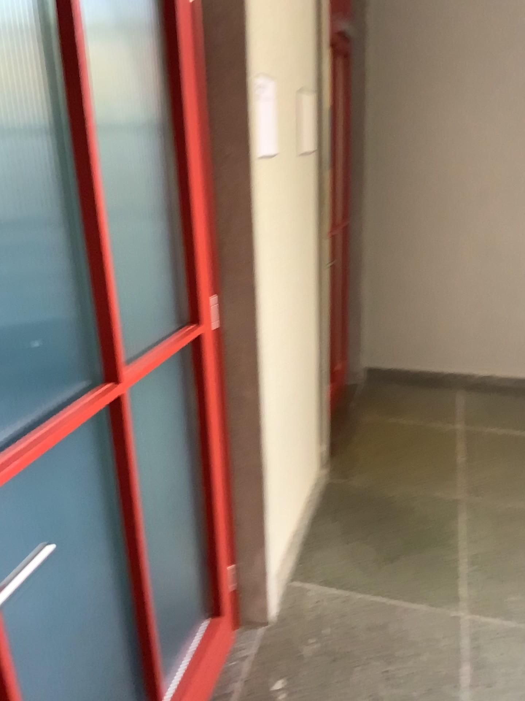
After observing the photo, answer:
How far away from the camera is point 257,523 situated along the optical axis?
72.2 inches

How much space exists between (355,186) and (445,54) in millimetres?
873

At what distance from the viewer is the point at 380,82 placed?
3479 mm

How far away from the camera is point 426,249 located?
12.2ft

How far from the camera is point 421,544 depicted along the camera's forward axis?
7.66 ft

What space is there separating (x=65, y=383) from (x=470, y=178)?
314 cm

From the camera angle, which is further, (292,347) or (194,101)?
(292,347)

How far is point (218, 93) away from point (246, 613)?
5.27 ft

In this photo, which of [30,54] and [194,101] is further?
[194,101]

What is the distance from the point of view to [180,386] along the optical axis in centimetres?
161

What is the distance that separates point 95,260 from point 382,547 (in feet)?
5.89

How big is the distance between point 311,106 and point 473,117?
1616 millimetres

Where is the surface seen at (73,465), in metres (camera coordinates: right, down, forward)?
(-0.34, 0.21, 1.06)

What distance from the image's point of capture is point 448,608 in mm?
2018

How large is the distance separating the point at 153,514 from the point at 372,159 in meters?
2.74

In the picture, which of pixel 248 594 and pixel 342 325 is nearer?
pixel 248 594

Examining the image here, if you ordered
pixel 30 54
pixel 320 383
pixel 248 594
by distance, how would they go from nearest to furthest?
pixel 30 54
pixel 248 594
pixel 320 383

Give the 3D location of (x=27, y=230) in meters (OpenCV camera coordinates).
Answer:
(-0.36, -0.18, 0.90)

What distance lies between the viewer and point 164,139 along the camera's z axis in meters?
1.30

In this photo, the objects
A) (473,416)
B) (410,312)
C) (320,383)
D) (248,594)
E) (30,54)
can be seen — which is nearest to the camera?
(30,54)

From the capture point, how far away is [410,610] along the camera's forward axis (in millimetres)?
2012

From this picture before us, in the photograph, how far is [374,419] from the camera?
346 centimetres

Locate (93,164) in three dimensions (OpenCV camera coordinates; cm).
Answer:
(-29, -31, 97)
